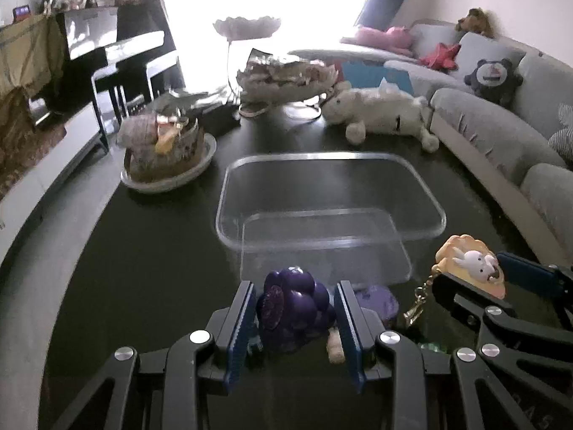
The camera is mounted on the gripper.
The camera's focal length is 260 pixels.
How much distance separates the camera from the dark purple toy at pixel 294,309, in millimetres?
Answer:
92 mm
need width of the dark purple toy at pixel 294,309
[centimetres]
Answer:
3.1 cm
